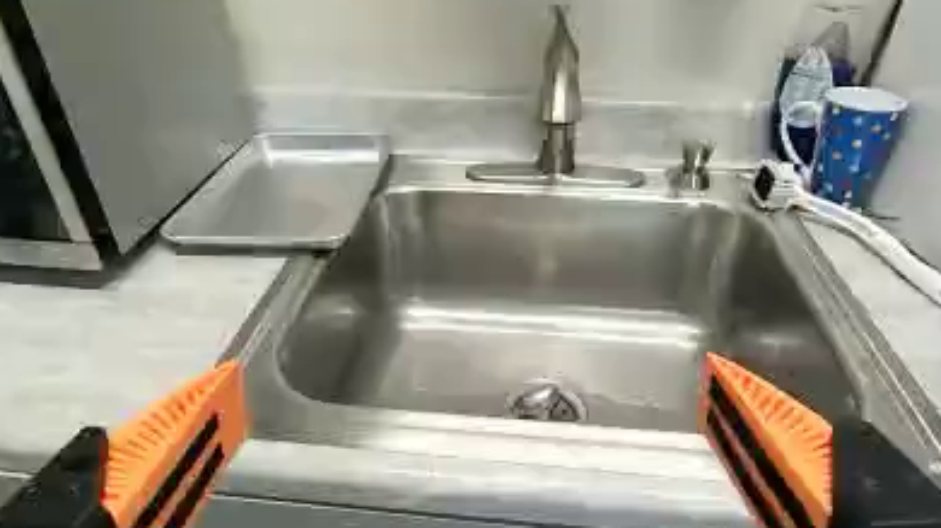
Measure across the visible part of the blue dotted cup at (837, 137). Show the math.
Physical size ≈ 13.4 cm
Edge pixels: (819, 193), (854, 87)
Apparent size = √((854 − 819)² + (193 − 87)²) = 112 px
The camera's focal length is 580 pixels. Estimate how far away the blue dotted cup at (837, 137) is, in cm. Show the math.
Distance from the camera = focal length × physical size / apparent size = 580 × 13.4 / 112 = 69.4 cm
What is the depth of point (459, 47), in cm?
87.0
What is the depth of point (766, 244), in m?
0.716
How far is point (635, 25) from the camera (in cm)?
82.7
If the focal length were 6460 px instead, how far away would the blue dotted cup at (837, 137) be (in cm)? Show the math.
Distance from the camera = focal length × physical size / apparent size = 6460 × 13.4 / 112 = 772.9 cm
